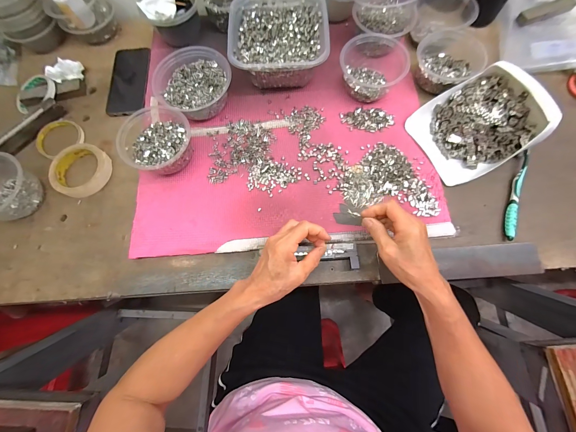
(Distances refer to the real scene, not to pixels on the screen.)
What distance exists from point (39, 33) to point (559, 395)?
1.140 metres

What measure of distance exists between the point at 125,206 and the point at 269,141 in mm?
276

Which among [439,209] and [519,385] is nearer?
[439,209]

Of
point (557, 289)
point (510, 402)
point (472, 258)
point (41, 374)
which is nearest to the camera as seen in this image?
point (510, 402)

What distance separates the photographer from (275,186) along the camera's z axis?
0.429m

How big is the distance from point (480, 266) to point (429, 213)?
10.9 cm

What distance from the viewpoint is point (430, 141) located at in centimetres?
44.5

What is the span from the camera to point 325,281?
15.61 inches

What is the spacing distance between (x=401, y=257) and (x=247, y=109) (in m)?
0.375

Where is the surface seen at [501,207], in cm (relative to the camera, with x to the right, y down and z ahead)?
(35.8, -1.5, 41.6)

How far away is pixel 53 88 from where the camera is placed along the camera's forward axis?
49.0 centimetres

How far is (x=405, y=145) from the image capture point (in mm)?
444

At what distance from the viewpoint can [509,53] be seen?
49.0cm

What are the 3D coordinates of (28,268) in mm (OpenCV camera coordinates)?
(-429, 86, 410)

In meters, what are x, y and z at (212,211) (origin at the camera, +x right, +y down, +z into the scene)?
(-0.128, -0.008, 0.419)

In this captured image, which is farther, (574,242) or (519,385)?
(519,385)

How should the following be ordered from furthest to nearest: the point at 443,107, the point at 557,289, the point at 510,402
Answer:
the point at 557,289 → the point at 443,107 → the point at 510,402

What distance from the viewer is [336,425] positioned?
32.2 centimetres

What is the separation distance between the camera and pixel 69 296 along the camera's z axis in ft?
1.300

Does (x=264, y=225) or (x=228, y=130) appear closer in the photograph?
(x=264, y=225)

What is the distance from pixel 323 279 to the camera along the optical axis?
39.7 cm

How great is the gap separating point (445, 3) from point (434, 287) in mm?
619

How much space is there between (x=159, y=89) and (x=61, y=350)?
2.301 feet
